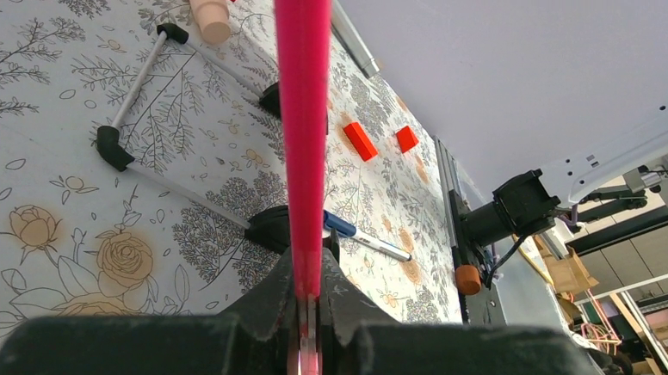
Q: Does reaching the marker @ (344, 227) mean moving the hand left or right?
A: Right, that's it.
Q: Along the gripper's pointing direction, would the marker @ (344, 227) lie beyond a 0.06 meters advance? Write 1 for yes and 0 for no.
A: 1
